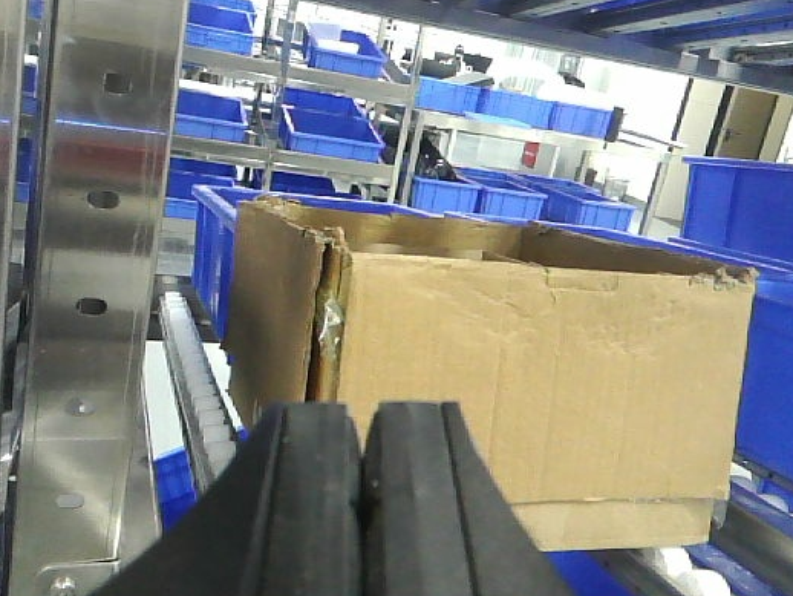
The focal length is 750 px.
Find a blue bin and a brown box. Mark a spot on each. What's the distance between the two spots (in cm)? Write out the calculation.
Blue bin: at (766, 209), depth ≈ 102.2 cm
Brown box: at (588, 354), depth ≈ 47.4 cm
Gap across the image ≈ 42.5 cm
Depth gap = 102.2 - 47.4 = 54.8 cm
Straight-line distance = √(gap across the image² + depth gap²) = √(42.5² + 54.8²) = 69.3 cm
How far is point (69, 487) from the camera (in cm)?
34.0
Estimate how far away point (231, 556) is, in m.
0.08
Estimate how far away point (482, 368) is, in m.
0.45
